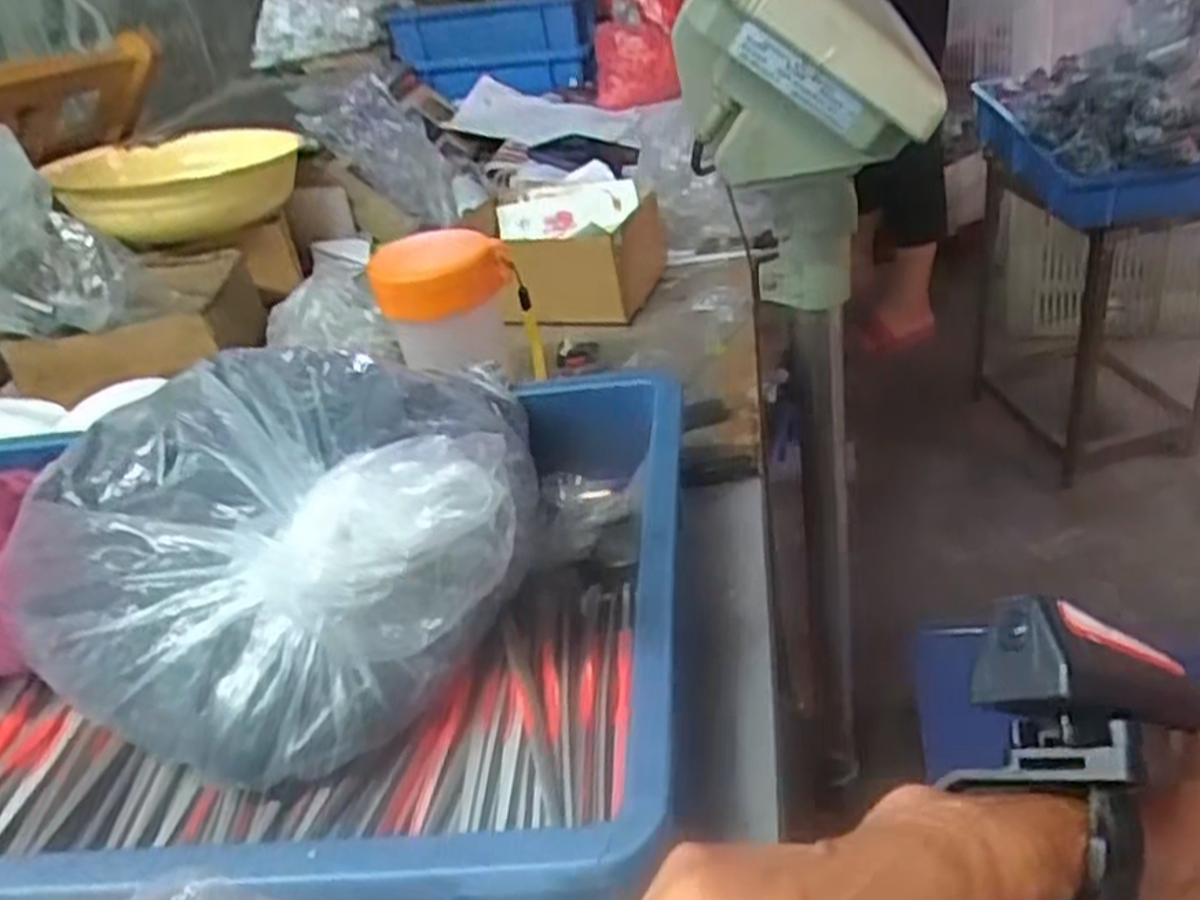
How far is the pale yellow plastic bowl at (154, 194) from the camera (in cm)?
87.0
